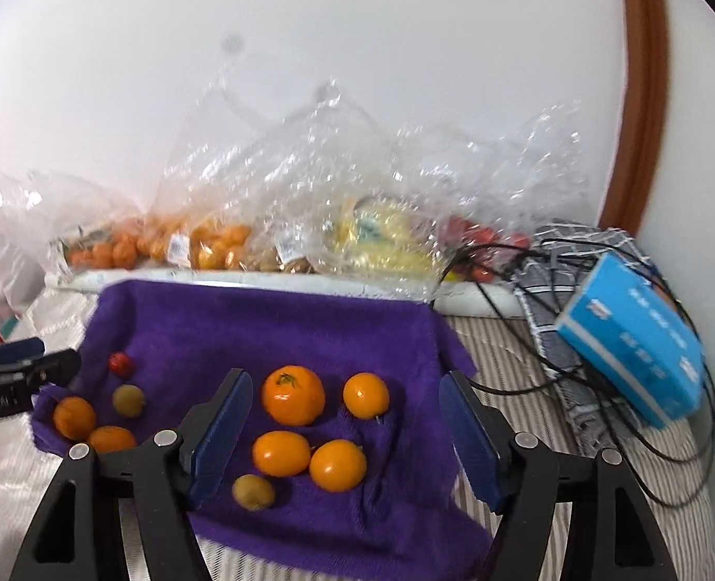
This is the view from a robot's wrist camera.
**which is nearer, pixel <401, 34> or pixel <199, 400>**
Pixel <199, 400>

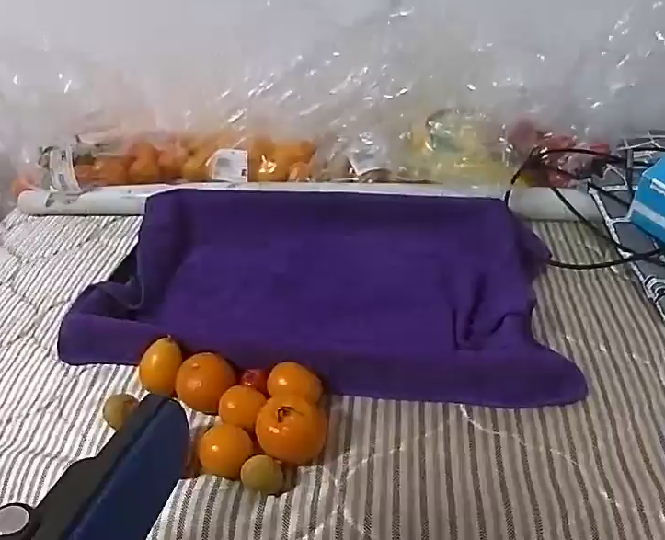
**which is nearer, pixel <432, 9> or pixel <619, 516>**
Pixel <619, 516>

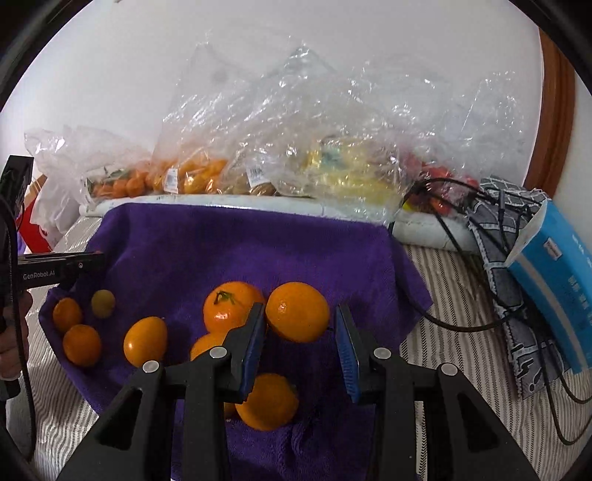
**which is nearer, pixel <303, 361> or pixel <398, 225>**
Pixel <303, 361>

